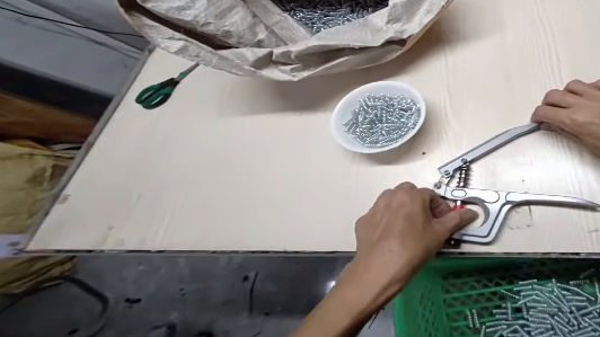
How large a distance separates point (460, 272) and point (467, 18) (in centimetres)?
42.6

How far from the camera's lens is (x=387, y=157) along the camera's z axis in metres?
0.43

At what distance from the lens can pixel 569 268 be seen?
0.38 m

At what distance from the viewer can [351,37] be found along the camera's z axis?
394mm

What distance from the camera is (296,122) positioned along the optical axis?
537 mm

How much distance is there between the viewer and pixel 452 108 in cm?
39.4

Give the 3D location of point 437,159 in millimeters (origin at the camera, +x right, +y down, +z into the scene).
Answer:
(142, -6, 388)

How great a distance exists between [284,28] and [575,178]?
42.6 cm

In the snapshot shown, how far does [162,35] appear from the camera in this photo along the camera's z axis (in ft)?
1.37

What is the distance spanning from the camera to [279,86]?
0.57 m

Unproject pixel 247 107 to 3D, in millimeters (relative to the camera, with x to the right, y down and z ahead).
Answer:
(-78, -121, 595)

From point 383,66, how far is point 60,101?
1.37 meters

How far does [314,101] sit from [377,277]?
1.086ft

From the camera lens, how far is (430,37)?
44.5 cm

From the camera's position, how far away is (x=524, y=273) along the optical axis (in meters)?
0.40

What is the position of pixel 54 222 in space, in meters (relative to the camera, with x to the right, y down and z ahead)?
(-0.319, 0.079, 0.722)
